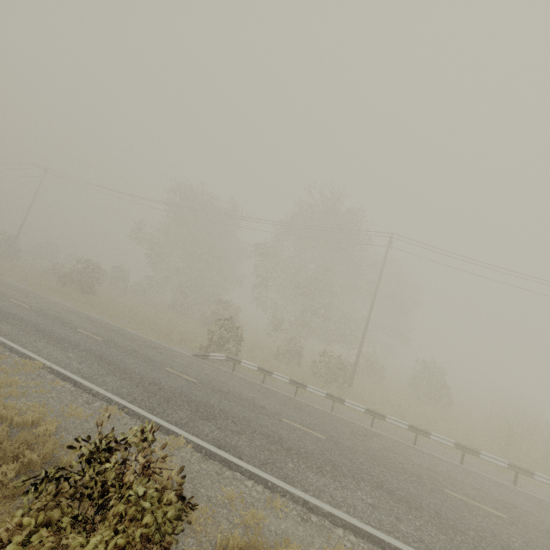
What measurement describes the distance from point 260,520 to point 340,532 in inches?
77.1

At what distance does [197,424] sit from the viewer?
8.79 meters

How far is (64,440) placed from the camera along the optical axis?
6.67m

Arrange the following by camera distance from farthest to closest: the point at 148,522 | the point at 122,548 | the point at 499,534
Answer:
1. the point at 499,534
2. the point at 148,522
3. the point at 122,548

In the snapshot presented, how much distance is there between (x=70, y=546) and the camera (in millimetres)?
2844

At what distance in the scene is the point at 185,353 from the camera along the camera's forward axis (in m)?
16.5

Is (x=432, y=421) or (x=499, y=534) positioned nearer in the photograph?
(x=499, y=534)

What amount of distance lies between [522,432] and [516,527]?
38.0 ft

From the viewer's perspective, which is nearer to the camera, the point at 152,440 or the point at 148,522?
the point at 148,522

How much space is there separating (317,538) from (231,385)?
7718 mm

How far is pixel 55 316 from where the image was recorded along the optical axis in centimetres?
1561

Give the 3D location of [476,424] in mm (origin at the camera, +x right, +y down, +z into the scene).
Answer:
(14943, 11119, 20391)

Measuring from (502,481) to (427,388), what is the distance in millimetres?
12735

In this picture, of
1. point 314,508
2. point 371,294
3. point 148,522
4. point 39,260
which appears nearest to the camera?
point 148,522

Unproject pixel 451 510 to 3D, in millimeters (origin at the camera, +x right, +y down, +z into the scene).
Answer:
(5213, 6963, 8117)

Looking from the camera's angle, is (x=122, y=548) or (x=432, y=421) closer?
(x=122, y=548)

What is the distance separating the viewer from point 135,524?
322 cm

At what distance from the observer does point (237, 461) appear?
7.59 meters

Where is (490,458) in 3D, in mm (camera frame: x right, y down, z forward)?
(9541, 8131, 12188)

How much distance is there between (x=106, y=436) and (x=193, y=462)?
4.19 meters
